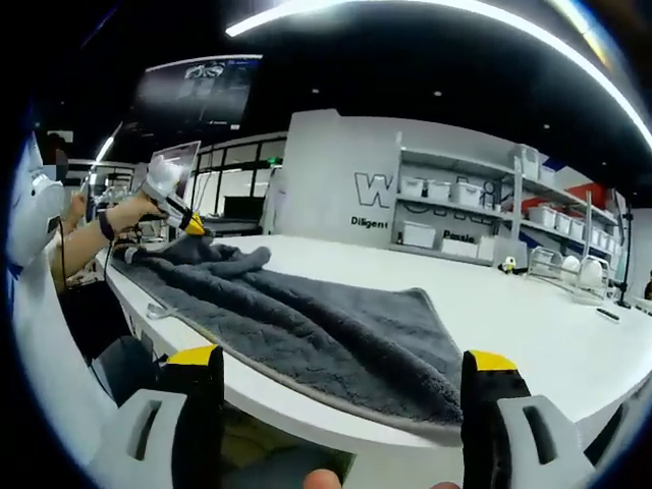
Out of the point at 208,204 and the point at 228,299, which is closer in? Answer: The point at 228,299.
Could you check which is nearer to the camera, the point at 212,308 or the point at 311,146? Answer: The point at 212,308.
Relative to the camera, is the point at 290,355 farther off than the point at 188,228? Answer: No.
